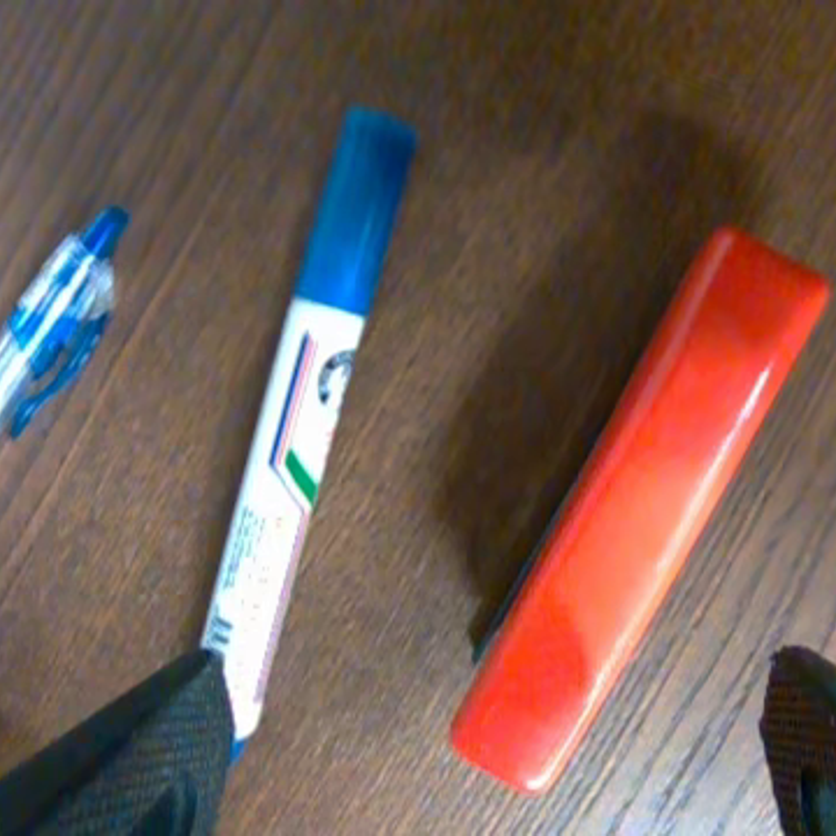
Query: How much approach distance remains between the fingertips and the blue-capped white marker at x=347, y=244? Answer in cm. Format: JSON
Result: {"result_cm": 7.6}
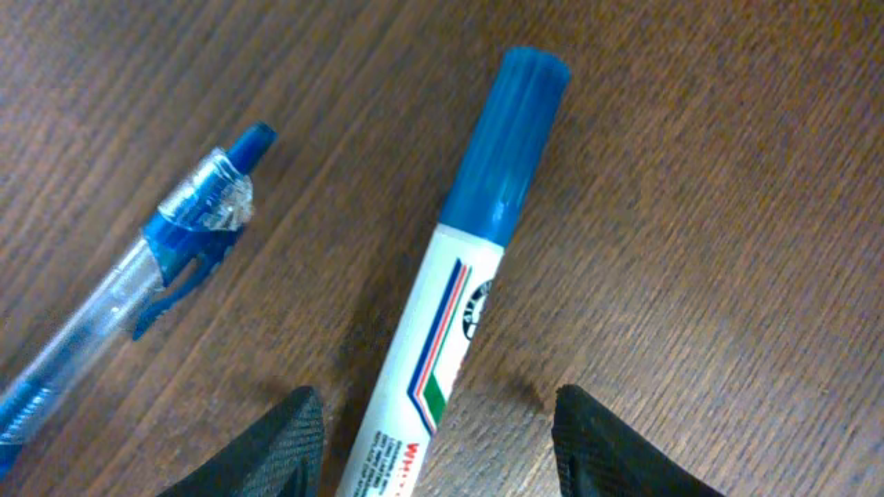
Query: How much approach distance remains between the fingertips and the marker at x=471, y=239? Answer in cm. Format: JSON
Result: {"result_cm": 1.0}
